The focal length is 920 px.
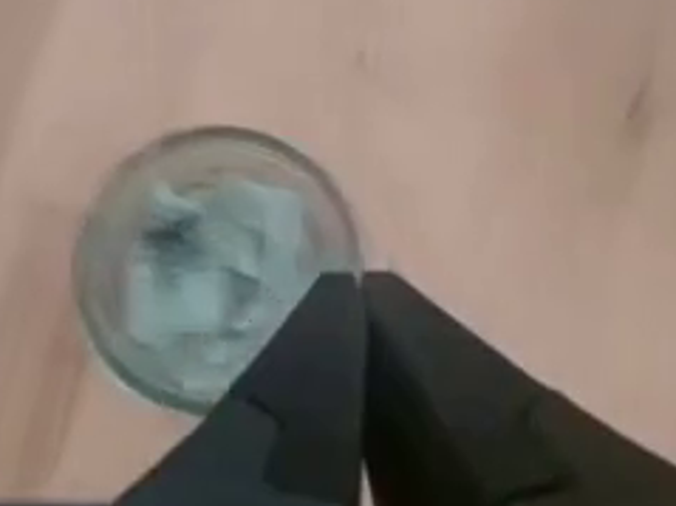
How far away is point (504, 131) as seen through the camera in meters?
0.279

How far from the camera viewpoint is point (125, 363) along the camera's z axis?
211mm

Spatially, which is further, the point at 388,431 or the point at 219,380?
the point at 219,380

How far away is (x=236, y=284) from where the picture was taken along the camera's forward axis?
22.7 centimetres

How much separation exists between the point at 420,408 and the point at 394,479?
0.012 m

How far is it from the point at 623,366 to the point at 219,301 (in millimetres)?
121

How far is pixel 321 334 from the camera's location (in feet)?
0.283

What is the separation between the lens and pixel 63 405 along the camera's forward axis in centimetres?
25.0

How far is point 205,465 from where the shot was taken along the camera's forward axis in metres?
0.063

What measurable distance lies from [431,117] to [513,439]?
0.711ft

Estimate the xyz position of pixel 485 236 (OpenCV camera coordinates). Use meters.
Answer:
(0.042, -0.005, 0.273)

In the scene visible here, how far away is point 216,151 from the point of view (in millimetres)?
222

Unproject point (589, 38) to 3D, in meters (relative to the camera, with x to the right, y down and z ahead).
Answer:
(0.077, -0.067, 0.288)

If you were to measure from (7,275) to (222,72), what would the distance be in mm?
87

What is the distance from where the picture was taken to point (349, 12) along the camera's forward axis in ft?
0.918

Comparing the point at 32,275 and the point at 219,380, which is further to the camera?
the point at 32,275

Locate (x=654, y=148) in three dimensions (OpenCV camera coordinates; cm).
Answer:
(9.5, -3.2, 28.4)

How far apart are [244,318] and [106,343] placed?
34 mm

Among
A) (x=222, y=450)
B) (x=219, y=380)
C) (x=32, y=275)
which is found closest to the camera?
(x=222, y=450)

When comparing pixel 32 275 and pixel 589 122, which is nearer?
pixel 32 275

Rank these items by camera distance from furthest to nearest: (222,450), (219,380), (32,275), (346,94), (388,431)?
(346,94), (32,275), (219,380), (388,431), (222,450)

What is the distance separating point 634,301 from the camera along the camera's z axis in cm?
27.6

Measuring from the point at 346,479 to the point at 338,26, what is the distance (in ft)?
0.760
